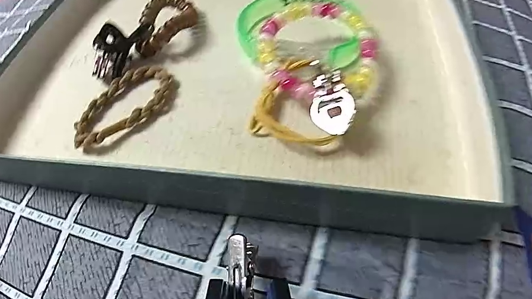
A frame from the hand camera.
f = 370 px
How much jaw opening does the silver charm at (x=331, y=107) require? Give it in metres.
0.020 m
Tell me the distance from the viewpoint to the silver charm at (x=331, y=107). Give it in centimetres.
15.3 cm
